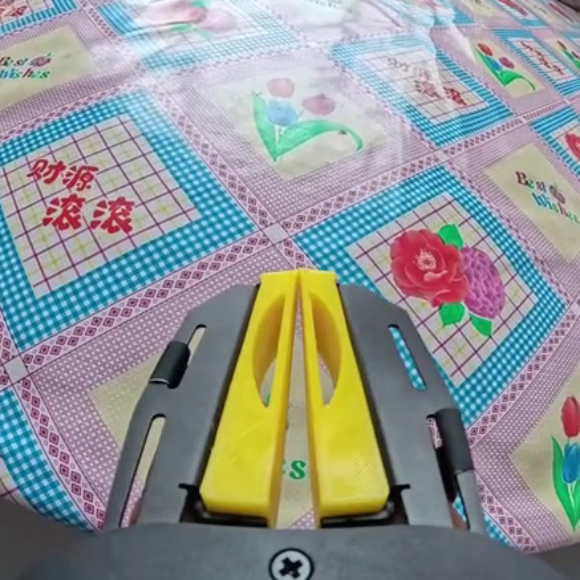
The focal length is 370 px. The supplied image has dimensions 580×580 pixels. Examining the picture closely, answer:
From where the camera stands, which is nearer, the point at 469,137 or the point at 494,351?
the point at 494,351

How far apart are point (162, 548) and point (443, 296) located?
0.380 meters

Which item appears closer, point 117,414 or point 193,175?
point 117,414

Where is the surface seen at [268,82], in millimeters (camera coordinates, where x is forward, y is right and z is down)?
(462, -31, -282)

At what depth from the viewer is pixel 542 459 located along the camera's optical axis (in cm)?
33.5

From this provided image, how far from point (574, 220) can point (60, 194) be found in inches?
27.91

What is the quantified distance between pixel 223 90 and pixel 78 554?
50.0 cm

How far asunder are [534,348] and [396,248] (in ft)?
0.678

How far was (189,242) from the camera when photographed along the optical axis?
35.1 cm

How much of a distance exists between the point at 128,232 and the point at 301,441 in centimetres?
24.9

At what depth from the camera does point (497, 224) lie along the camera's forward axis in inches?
17.12

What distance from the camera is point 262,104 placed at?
0.443m

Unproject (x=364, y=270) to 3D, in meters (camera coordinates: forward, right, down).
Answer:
(0.370, 0.075, -0.020)

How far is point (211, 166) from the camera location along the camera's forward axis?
390 millimetres

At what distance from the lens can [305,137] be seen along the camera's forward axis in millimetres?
432

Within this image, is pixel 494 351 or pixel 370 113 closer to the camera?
pixel 494 351

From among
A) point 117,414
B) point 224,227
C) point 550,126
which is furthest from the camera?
point 550,126

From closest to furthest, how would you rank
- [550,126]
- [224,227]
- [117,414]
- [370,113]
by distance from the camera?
[117,414], [224,227], [370,113], [550,126]

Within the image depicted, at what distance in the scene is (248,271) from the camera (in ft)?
1.148

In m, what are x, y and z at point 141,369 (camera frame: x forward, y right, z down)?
(0.302, -0.127, 0.068)

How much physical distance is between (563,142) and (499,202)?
0.318 metres

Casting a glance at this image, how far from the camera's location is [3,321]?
287mm

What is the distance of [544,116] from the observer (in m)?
0.599
